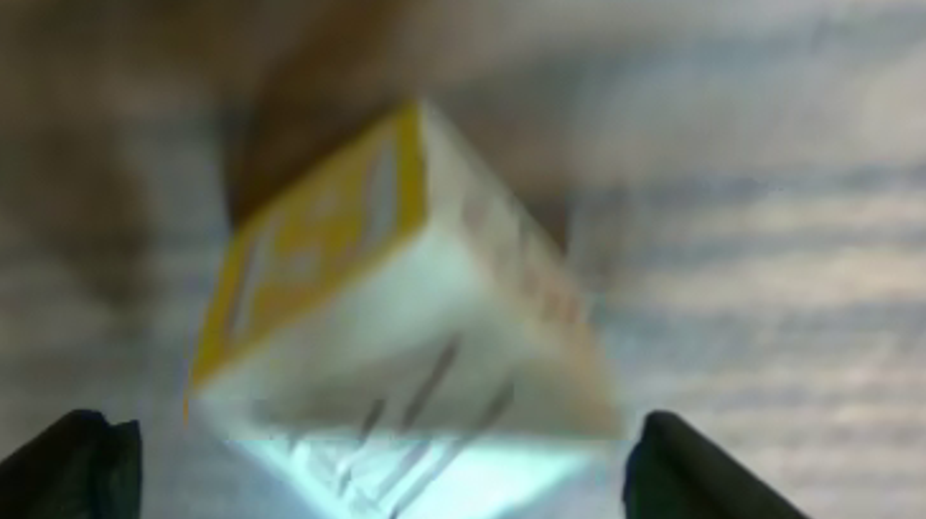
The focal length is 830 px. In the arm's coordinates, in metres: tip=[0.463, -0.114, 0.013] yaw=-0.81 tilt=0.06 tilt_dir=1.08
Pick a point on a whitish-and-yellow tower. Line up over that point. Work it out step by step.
Whitish-and-yellow tower: pixel (403, 342)
Going straight down, the gripper lands at: (345, 459)
Gap right in the image ≈ 0.005 m
Gap up in the image ≈ 0.027 m
Image right, in the arm's axes = (cos(yaw), sin(yaw)) = (cos(-0.81), sin(-0.81)) = (0.689, -0.724)
Image up, in the arm's axes = (-sin(yaw), cos(yaw)) = (0.724, 0.689)
Move = gap right * image right + gap up * image up = 0.005 * (0.689, -0.724) + 0.027 * (0.724, 0.689) = (0.023, 0.015) m
New position = tip + move = (0.463, -0.114) + (0.023, 0.015) = (0.486, -0.099) m
Length of the move = sqrt(0.023^2 + 0.015^2) = 0.027 m
Lined up already (within 0.02 m)? 0.027 >= 0.02, so no
